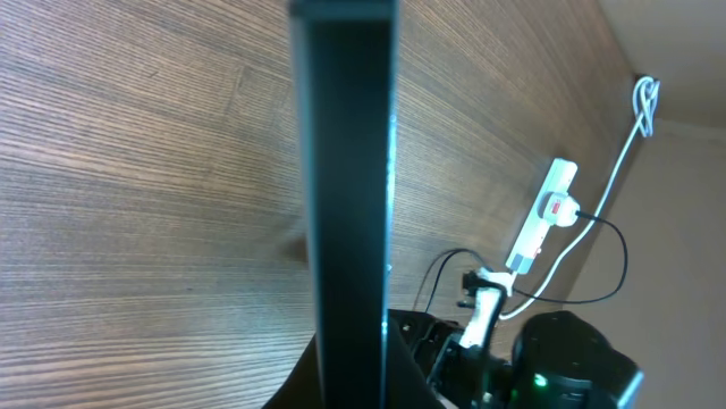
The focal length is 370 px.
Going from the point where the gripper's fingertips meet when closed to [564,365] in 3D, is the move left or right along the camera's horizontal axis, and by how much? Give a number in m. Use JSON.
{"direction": "right", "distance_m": 0.132}

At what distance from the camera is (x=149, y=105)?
233mm

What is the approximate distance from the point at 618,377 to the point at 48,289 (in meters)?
0.365

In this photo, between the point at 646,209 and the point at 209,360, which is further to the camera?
the point at 646,209

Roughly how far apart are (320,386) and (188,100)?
0.238 meters

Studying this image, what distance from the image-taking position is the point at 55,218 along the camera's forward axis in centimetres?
22.3

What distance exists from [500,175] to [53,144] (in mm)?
489

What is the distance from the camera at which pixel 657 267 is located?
0.797 metres

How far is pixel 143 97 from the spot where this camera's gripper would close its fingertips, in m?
0.218

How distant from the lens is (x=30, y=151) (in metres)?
0.205

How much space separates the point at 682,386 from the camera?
743mm

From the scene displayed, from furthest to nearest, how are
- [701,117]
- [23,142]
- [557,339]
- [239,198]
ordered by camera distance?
[701,117]
[239,198]
[557,339]
[23,142]

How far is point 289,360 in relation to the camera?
393 mm

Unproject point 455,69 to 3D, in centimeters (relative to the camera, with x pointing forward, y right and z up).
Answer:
(39.4, 9.9, 14.6)

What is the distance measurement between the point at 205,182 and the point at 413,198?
23.1cm

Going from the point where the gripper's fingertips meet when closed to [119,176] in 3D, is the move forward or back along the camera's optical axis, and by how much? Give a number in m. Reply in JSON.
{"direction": "forward", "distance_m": 0.141}

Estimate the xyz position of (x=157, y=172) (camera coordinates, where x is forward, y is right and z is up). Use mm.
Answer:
(249, -141, 23)

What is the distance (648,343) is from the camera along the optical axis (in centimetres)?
79.1

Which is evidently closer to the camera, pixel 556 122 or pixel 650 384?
pixel 556 122

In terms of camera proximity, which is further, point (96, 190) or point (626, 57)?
point (626, 57)

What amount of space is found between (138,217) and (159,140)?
0.056 metres

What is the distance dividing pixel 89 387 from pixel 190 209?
0.153 metres

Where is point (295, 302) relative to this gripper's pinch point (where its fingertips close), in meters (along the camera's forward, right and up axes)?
(0.274, -0.067, -0.064)

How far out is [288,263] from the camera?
1.134ft

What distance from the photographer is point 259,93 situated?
27.4cm

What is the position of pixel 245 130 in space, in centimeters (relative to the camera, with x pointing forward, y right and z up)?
(27.7, -8.9, 5.7)

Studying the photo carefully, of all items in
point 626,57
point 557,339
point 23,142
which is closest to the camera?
point 23,142
